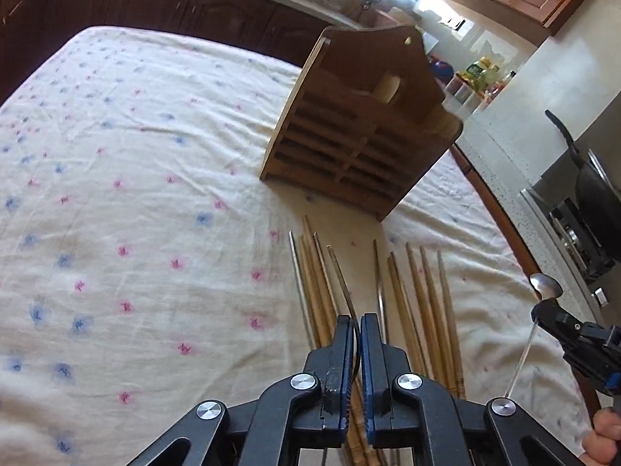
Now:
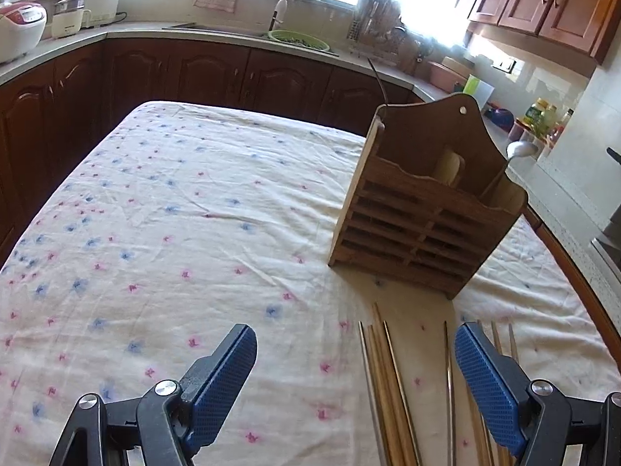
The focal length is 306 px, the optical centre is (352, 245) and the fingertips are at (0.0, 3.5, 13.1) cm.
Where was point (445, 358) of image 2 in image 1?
[375, 275]
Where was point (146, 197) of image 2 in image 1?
[82, 113]
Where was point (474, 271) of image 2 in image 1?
[403, 193]
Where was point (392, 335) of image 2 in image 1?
[322, 247]
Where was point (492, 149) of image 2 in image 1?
[432, 81]
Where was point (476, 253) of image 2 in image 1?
[407, 174]
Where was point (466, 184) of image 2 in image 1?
[403, 107]
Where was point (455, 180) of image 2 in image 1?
[393, 99]
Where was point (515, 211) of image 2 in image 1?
[449, 137]
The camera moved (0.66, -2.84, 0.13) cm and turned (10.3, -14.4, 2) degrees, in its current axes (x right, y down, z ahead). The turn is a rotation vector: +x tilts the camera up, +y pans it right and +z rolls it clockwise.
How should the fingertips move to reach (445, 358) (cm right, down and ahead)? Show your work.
In image 1: (375, 275)
Lens distortion: too large to triangulate
Depth ~ 25.1 cm
Right of the camera ~ 8.3 cm
Down from the camera ~ 10.1 cm
From the fingertips = (right, down, depth) - fingertips = (8.3, 10.1, 25.1) - (0.0, 3.5, 13.1) = (8.3, 6.6, 12.0) cm
Between the fingers? no
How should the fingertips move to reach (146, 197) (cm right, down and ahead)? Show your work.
In image 1: (82, 113)
Lens distortion: too large to triangulate
Depth ~ 26.5 cm
Right of the camera ~ -21.7 cm
Down from the camera ~ -5.1 cm
From the fingertips = (right, down, depth) - fingertips = (-21.7, -5.1, 26.5) - (0.0, 3.5, 13.1) = (-21.7, -8.6, 13.4) cm
Between the fingers? no
